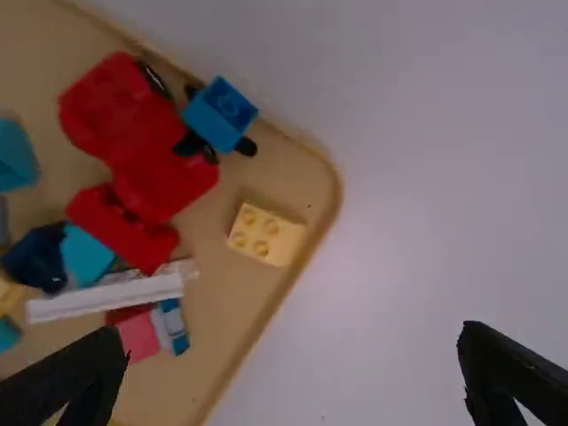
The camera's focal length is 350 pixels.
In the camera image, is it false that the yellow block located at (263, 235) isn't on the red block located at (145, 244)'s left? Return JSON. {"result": "no"}
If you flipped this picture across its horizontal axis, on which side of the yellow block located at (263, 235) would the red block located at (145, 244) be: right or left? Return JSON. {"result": "left"}
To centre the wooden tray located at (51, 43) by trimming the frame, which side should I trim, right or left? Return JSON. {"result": "right"}
